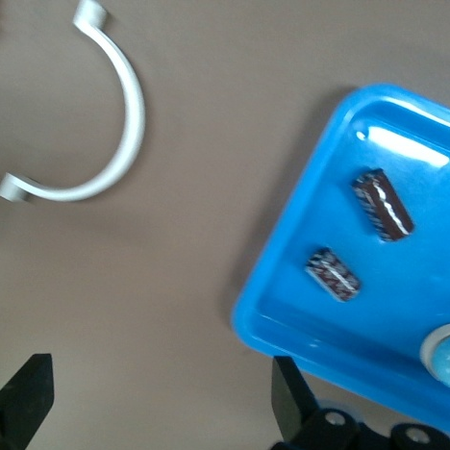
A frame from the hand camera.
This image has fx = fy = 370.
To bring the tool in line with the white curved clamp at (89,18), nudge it left.
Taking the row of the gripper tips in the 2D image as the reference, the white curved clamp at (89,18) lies above it.
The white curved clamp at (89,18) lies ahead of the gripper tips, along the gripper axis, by 0.166 m.
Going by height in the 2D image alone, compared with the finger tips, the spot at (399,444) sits lower.
